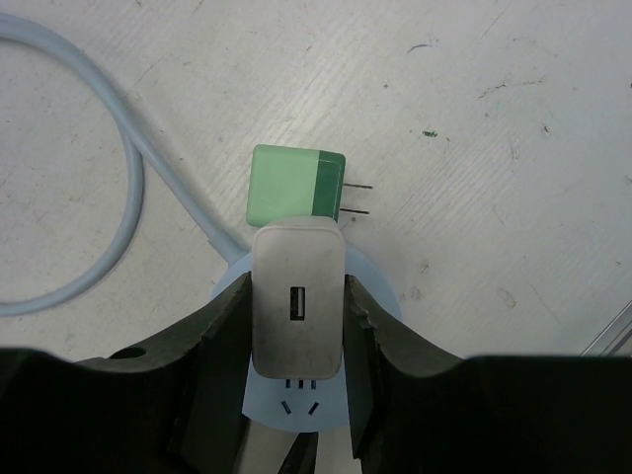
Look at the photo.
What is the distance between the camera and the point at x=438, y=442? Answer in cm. 4.5 cm from the camera.
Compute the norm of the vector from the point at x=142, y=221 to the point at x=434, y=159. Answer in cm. Around 16.3 cm, point to point.
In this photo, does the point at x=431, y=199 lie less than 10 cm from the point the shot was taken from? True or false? false
